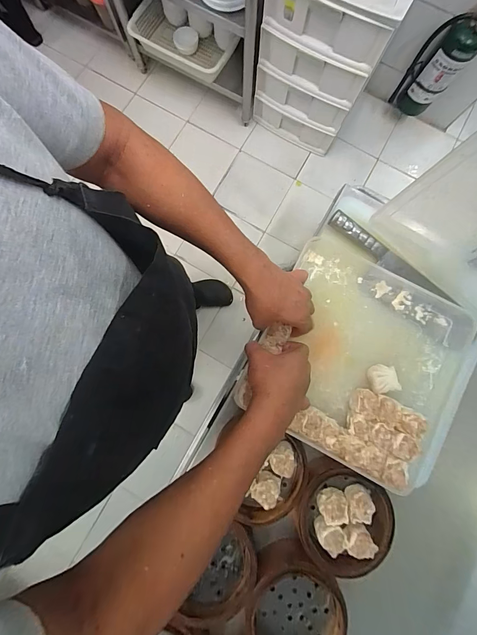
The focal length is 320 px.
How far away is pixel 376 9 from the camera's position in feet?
2.264

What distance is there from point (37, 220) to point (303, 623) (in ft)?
2.181

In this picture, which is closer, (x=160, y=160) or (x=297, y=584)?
(x=160, y=160)

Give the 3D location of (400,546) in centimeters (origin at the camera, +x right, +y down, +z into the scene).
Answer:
(29.2, 39.2, 66.8)

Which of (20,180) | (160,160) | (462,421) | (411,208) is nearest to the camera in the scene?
(20,180)

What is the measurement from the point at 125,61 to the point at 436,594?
6.745ft

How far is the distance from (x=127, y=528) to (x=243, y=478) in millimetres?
116

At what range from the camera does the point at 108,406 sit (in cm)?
25.2

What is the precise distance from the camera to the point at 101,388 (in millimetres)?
246

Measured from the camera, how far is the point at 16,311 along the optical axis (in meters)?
0.188

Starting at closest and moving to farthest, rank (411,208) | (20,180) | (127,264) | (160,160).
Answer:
(20,180) < (127,264) < (160,160) < (411,208)

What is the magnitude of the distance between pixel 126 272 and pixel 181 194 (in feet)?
0.451

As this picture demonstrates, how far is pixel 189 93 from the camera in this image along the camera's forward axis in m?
1.373

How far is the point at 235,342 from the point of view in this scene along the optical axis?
1430 mm

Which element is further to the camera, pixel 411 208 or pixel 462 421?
pixel 462 421

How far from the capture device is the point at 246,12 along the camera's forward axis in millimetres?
877

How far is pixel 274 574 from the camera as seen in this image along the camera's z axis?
54.4 cm

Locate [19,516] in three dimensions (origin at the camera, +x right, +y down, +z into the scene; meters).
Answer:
(-0.119, 0.103, 0.202)

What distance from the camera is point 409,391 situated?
1.832ft

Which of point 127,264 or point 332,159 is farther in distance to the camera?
point 332,159

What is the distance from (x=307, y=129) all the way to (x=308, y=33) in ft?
1.485

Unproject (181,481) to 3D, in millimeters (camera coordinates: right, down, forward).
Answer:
(-58, 160, 375)

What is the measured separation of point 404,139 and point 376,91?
269mm
